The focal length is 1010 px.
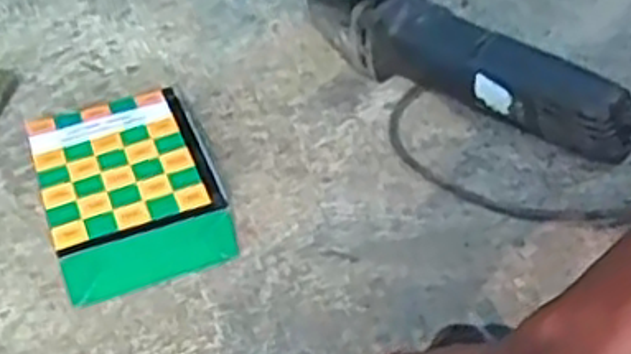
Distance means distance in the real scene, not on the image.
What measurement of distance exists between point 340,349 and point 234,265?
101 millimetres

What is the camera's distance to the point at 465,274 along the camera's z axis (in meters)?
0.65

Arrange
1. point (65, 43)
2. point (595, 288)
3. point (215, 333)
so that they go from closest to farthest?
point (595, 288) → point (215, 333) → point (65, 43)

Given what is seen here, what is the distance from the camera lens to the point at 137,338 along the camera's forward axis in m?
0.63

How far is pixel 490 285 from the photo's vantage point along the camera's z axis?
64.6cm

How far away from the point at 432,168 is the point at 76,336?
27.5 centimetres

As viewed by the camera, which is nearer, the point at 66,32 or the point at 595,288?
the point at 595,288

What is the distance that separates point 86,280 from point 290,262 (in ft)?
0.43

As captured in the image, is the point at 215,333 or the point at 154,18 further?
the point at 154,18

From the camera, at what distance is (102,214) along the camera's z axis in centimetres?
64.8

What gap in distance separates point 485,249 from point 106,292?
9.82 inches

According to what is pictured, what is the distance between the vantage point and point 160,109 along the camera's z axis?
0.74 meters

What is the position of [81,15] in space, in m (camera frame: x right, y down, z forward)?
(-0.217, -0.150, 0.935)

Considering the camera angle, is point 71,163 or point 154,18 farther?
point 154,18

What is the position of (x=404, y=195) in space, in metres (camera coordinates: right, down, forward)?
(0.062, 0.013, 0.710)

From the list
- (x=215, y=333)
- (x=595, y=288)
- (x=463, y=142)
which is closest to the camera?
(x=595, y=288)

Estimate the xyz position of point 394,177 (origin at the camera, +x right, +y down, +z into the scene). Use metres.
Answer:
(0.056, 0.000, 0.727)

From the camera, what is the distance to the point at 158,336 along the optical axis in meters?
0.63

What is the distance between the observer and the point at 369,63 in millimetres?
806

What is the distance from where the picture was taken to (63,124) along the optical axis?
73.4 centimetres

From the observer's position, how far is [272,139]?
0.78 metres

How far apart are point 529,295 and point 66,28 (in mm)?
505

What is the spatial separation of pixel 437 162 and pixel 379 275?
0.397 ft
